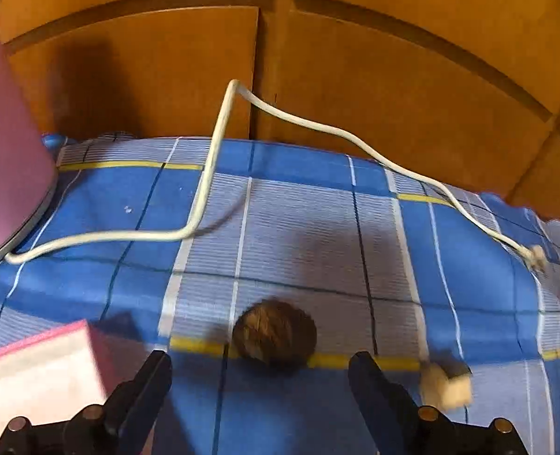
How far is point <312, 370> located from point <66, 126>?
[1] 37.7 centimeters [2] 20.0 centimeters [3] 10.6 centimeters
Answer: 1
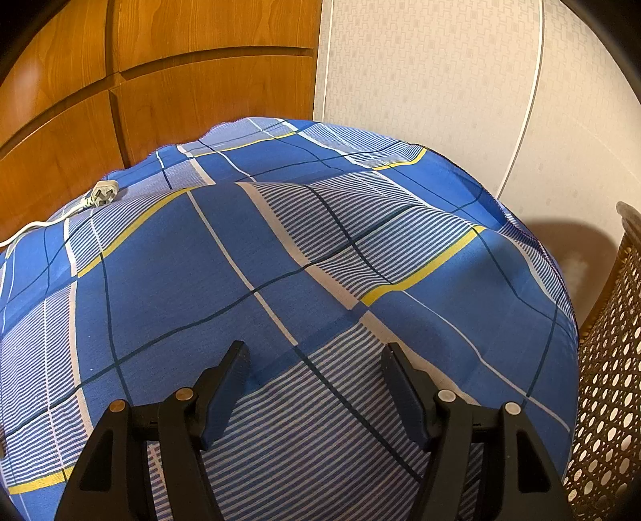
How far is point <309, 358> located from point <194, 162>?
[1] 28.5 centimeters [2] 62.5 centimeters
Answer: 1
